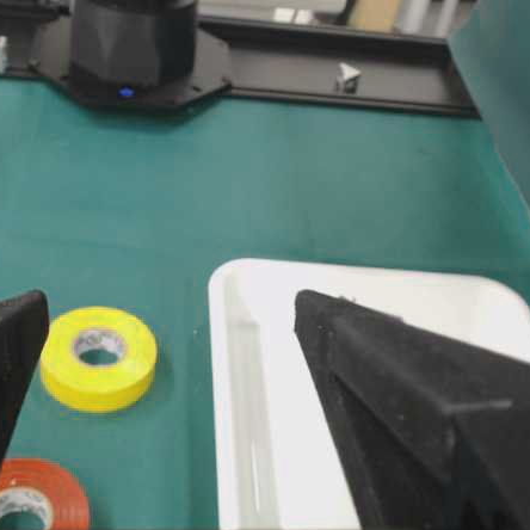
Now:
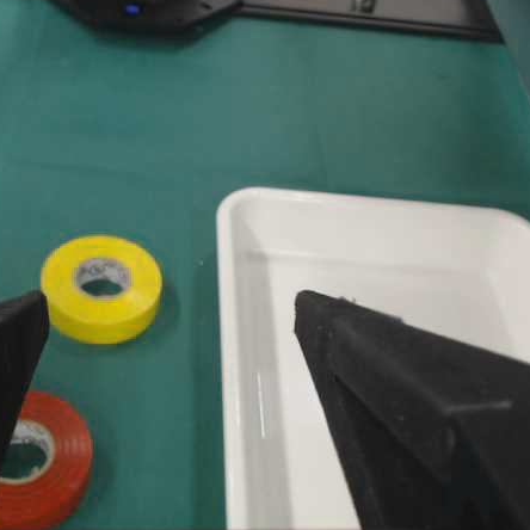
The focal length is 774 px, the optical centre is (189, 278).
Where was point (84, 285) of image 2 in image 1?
[81, 355]
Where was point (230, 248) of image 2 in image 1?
[222, 317]
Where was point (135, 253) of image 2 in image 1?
[131, 324]
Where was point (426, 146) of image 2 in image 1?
[410, 217]
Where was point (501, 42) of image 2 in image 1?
[479, 118]
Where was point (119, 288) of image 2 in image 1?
[116, 357]
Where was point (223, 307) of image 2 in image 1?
[216, 373]
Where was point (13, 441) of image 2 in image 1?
[11, 507]
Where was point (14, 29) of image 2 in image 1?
[14, 112]
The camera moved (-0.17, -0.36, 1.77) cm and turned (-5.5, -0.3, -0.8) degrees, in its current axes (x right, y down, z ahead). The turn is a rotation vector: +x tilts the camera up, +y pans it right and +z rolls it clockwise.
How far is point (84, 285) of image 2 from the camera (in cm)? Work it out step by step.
In image 1: (81, 355)
Lens distortion: small
Without the rotation = (81, 355) rotated by (5.5, 0.3, 0.8) degrees = (85, 279)
Parallax in y = 279 - 285 = -6 px, too small to triangulate
Depth: about 47.7 cm
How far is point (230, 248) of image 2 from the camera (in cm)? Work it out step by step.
In image 1: (222, 317)
Lens distortion: small
Without the rotation = (222, 317) rotated by (5.5, 0.3, 0.8) degrees = (226, 243)
Parallax in y = 243 - 248 = -5 px, too small to triangulate
Depth: about 46.0 cm
